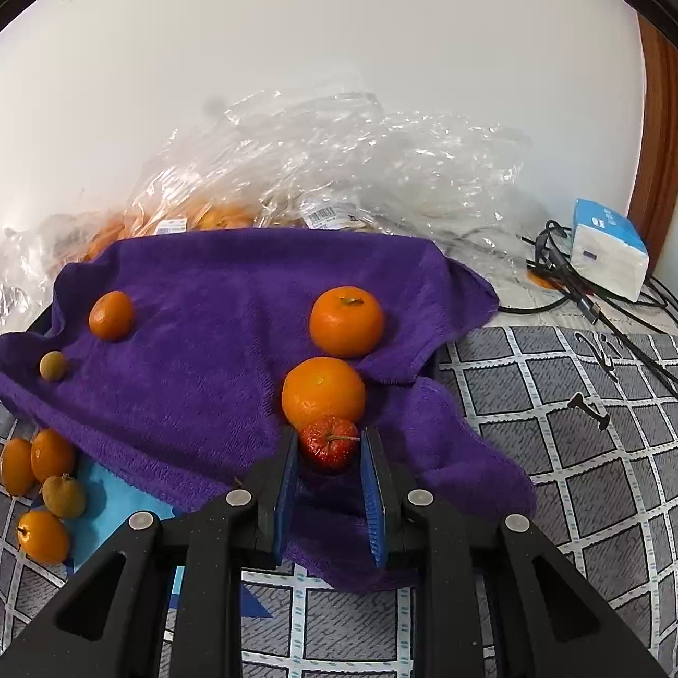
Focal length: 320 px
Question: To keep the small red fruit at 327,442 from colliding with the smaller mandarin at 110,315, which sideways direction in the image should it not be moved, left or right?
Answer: left

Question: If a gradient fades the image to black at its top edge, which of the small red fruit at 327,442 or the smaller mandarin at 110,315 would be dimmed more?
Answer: the smaller mandarin

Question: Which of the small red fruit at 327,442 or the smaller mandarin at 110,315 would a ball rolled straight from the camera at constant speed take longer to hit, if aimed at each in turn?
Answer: the smaller mandarin

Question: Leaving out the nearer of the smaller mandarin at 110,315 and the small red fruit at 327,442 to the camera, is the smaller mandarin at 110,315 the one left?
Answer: yes

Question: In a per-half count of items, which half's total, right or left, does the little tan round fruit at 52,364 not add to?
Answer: right

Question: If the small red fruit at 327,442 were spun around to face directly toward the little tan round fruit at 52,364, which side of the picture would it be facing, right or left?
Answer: left

